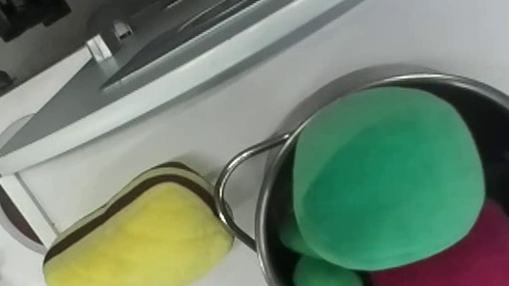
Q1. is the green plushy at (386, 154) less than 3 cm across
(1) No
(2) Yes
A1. 1

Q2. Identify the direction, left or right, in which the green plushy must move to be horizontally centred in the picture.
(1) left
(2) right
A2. 1

